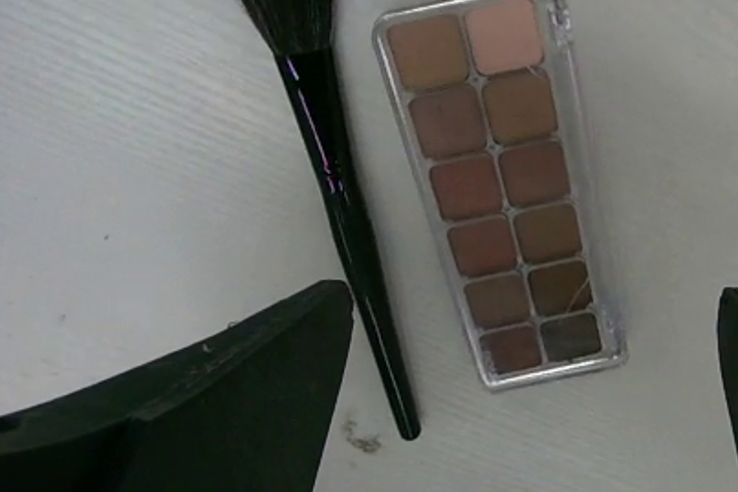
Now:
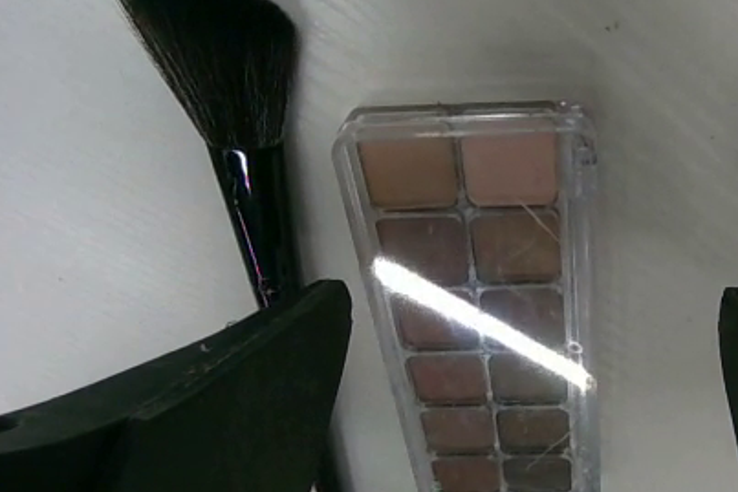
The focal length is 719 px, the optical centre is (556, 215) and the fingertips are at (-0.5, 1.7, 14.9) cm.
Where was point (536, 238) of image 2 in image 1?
[534, 94]
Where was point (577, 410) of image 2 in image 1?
[592, 260]
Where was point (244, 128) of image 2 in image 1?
[303, 33]
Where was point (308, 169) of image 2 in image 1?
[355, 60]
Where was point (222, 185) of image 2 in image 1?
[287, 87]
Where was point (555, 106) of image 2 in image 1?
out of view
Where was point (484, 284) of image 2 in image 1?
[500, 146]
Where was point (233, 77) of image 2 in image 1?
out of view
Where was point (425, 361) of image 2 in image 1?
[462, 231]
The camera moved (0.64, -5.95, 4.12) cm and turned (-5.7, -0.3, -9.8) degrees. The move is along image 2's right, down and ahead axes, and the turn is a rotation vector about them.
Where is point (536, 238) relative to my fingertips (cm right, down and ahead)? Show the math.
Same point in image 1: (534, 94)
Lens distortion: small
Corrected for the turn = (534, 94) rotated by (5.7, 0.3, 9.8) degrees = (565, 18)
Disparity in y = 18 - 238 = -220 px
Pixels from centre = 18 - 215 = -197 px
Depth = (focal length × move down - pixels from centre × move ahead) / disparity = (719 × (-5.95) - (-197) × 4.12) / (-220) = (-4278.05 - (-811.64)) / (-220) = -3466.41 / (-220) = 15.8 cm
Right of the camera = (x - centre x) × depth / focal length = (536 - 556) × 15.8 / 719 = -0.4 cm
Down from the camera = (y - centre y) × depth / focal length = (238 - 215) × 15.8 / 719 = 0.5 cm
From the fingertips = (right, down, depth) - fingertips = (-0.4, 0.5, 15.8) - (-0.5, 1.7, 14.9) = (0.1, -1.2, 0.9) cm
Would the fingertips close on that exact spot? maybe
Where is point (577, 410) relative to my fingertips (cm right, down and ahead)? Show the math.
Same point in image 1: (592, 260)
Lens distortion: small
Corrected for the turn = (592, 260) rotated by (5.7, 0.3, 9.8) degrees = (594, 195)
Disparity in y = 195 - 410 = -215 px
Pixels from centre = 195 - 215 = -20 px
Depth = (focal length × move down - pixels from centre × move ahead) / disparity = (719 × (-5.95) - (-20) × 4.12) / (-215) = (-4278.05 - (-82.4)) / (-215) = -4195.65 / (-215) = 19.5 cm
Right of the camera = (x - centre x) × depth / focal length = (577 - 556) × 19.5 / 719 = 0.6 cm
Down from the camera = (y - centre y) × depth / focal length = (410 - 215) × 19.5 / 719 = 5.3 cm
From the fingertips = (right, down, depth) - fingertips = (0.6, 5.3, 19.5) - (-0.5, 1.7, 14.9) = (1.1, 3.6, 4.6) cm
Would the fingertips close on that exact spot? no
